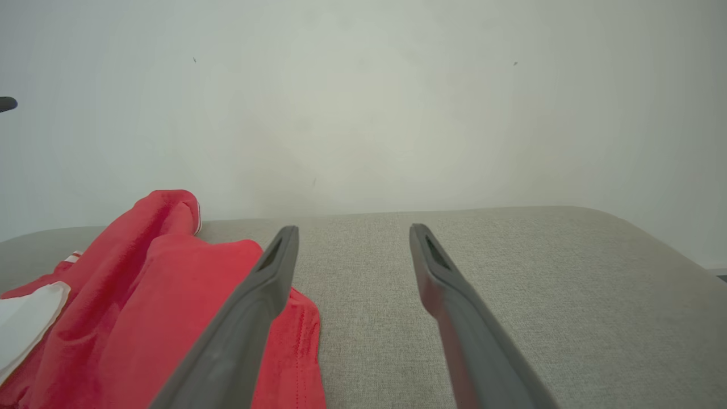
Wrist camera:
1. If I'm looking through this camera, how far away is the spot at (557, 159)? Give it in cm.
53.7 centimeters
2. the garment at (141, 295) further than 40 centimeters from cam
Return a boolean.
false
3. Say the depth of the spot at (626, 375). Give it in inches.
7.0 inches
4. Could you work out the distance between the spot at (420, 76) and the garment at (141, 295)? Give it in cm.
50.1 centimeters
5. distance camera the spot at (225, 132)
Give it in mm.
539 millimeters
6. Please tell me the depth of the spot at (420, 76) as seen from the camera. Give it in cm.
48.4 centimeters
